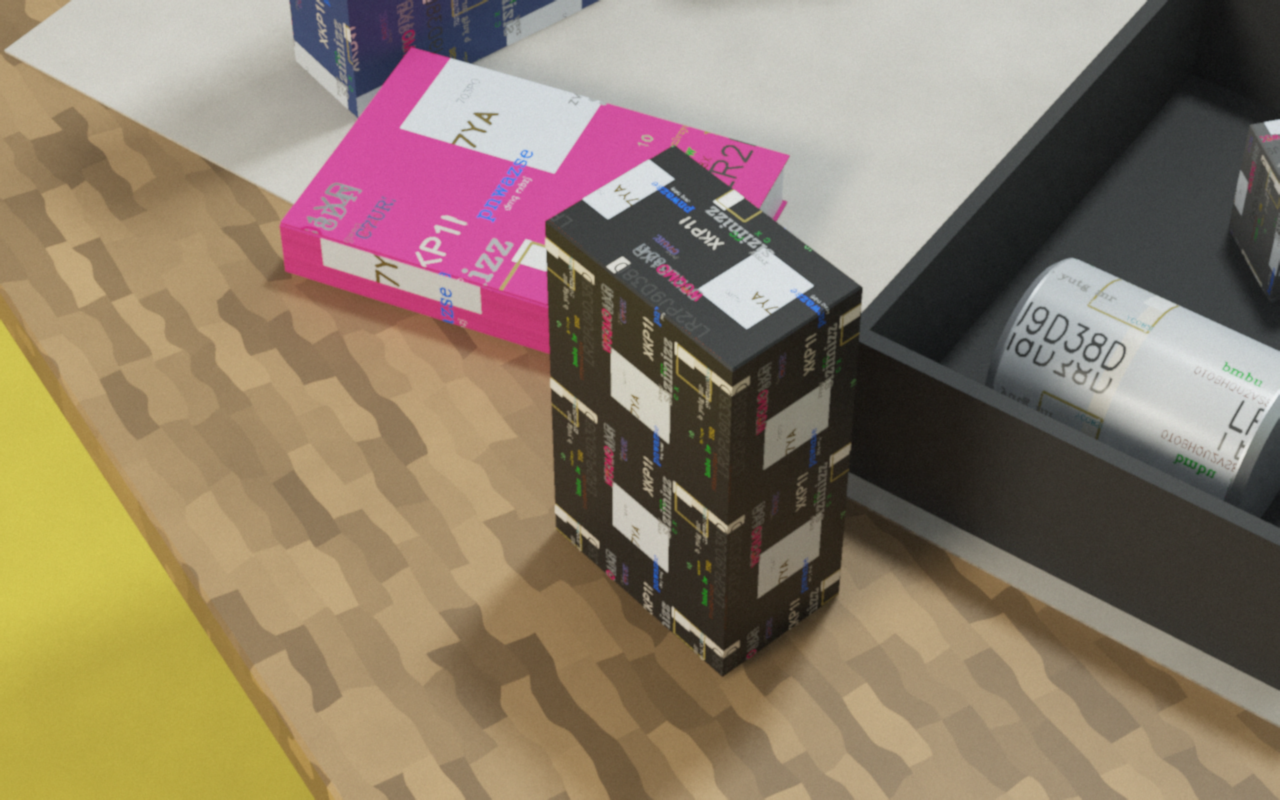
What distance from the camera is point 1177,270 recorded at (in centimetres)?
120.7

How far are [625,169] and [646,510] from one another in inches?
8.67

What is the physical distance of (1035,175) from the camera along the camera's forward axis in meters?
1.169

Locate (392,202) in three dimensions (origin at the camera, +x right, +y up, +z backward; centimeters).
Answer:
(-10.5, 8.4, -119.9)

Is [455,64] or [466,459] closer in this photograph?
[466,459]

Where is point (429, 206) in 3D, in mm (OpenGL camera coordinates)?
(-89, 82, -1198)

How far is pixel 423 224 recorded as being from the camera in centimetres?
119.0

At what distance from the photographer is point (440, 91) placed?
4.095 ft

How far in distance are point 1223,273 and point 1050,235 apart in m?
0.075

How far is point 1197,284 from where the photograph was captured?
1201 mm

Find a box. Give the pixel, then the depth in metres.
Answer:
(700, 404), 0.970 metres

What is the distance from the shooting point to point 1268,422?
1.053 meters

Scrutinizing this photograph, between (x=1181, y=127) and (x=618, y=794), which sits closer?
(x=618, y=794)

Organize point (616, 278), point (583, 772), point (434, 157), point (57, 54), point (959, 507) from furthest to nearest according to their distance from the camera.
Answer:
point (57, 54) → point (434, 157) → point (959, 507) → point (583, 772) → point (616, 278)

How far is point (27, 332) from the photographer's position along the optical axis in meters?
1.191

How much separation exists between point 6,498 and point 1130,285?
3.718 feet

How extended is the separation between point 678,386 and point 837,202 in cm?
28.6

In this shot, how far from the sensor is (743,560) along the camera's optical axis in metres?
1.022
